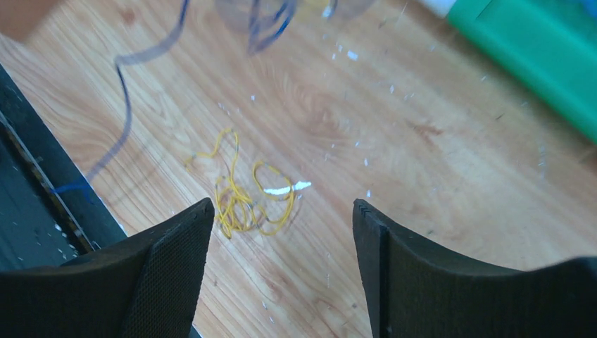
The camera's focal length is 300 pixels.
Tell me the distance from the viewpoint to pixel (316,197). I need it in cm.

20.4cm.

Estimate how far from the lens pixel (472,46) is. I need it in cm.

20.5cm.

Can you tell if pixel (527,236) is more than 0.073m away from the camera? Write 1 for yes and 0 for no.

1

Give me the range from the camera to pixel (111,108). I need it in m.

0.247m.

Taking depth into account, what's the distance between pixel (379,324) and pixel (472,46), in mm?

194mm.

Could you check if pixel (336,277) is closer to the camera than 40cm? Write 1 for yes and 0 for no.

1

